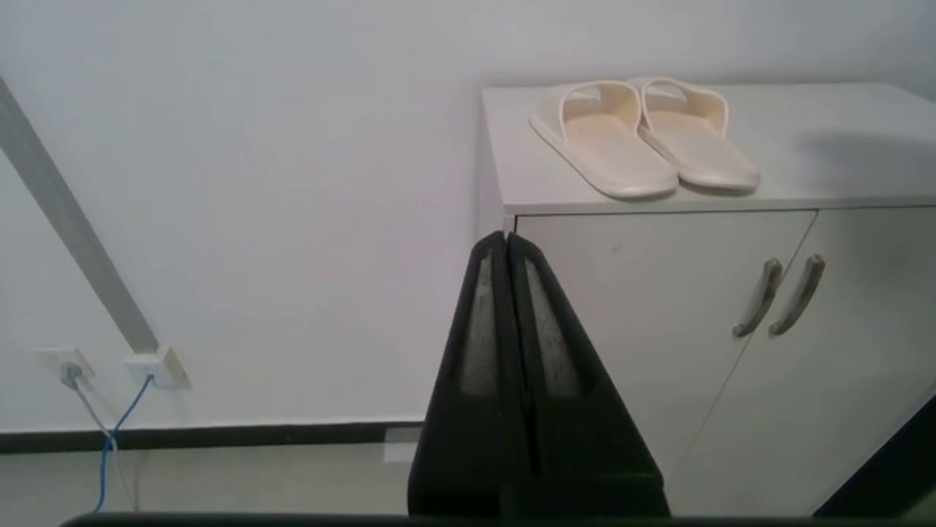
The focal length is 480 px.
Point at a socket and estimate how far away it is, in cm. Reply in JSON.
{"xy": [157, 365], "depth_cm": 67.6}
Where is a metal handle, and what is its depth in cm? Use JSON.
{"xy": [781, 327], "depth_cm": 38.5}
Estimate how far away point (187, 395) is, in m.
0.753
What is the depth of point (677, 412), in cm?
46.3
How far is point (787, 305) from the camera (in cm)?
37.6
